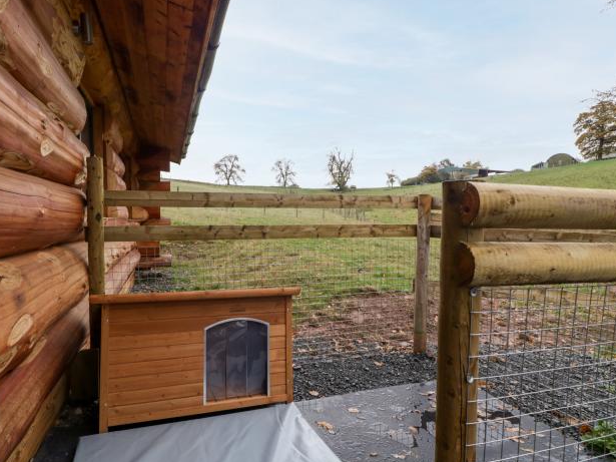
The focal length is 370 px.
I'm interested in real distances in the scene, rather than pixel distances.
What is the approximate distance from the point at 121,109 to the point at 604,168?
3266 centimetres

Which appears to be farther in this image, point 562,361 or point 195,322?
point 562,361

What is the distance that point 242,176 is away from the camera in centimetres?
5274

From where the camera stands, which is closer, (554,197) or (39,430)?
(554,197)

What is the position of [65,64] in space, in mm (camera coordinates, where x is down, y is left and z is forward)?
(-1296, 1895, 2825)

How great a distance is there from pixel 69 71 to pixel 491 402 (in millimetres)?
4565

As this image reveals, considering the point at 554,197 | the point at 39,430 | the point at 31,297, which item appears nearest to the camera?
the point at 554,197

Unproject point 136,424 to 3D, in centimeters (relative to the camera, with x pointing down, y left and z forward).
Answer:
(145, 129, 268)

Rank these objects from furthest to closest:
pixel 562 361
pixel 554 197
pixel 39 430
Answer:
pixel 562 361, pixel 39 430, pixel 554 197

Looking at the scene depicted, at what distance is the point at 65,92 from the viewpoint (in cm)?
270

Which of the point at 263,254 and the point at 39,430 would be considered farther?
the point at 263,254

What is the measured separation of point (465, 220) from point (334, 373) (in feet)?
9.87

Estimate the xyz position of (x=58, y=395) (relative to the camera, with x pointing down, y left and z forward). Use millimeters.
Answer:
(1271, 1932, 2736)

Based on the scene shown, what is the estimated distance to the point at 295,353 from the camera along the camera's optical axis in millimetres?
4326

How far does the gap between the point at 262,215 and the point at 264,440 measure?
1760 centimetres

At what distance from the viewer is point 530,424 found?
2977 mm

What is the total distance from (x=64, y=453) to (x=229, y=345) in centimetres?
126

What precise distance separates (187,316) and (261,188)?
1426 inches

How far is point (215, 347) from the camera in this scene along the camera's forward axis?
2865 millimetres

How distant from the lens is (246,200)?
3.54 m

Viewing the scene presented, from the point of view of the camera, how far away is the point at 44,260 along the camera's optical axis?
2.28 metres

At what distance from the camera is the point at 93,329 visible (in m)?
2.93

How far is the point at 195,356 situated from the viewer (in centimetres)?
278
